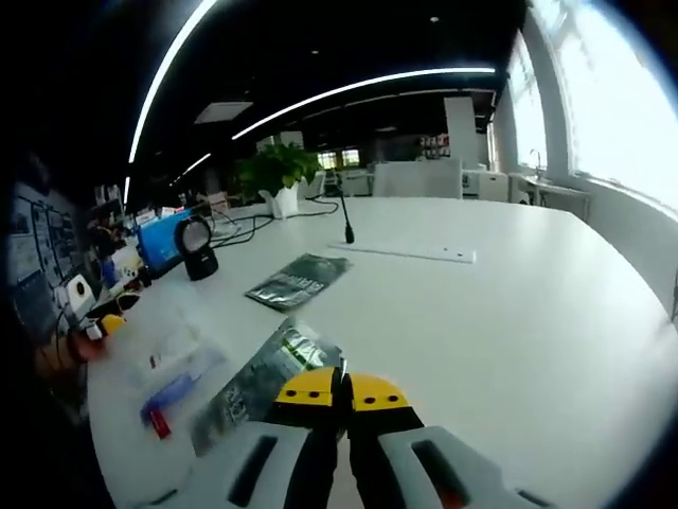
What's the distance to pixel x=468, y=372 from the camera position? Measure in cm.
Approximately 16.3 cm.
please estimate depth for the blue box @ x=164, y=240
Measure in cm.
I'd say 57.2 cm.
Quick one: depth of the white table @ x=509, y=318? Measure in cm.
Roughly 20.8 cm.
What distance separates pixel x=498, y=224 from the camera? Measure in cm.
Looks like 49.5 cm.
